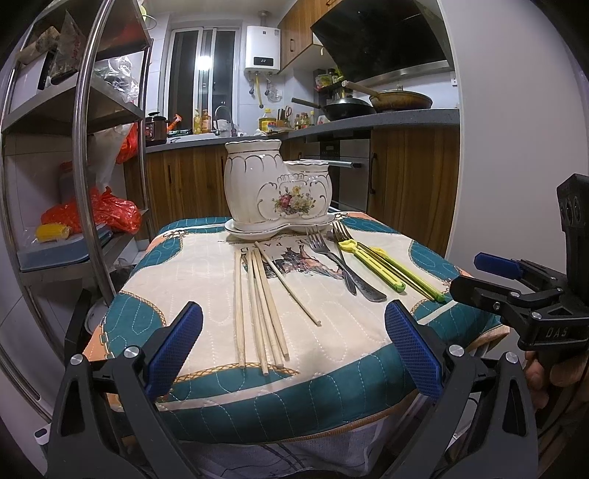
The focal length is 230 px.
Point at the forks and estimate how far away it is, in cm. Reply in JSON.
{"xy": [359, 282], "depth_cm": 23.1}
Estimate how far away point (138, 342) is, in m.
0.139
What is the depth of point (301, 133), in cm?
119.2
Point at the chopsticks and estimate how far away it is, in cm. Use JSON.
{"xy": [261, 306], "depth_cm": 19.7}
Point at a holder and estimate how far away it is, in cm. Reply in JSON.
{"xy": [276, 184], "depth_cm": 31.0}
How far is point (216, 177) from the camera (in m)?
1.561
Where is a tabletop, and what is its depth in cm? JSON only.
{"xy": [205, 387], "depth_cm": 11.8}
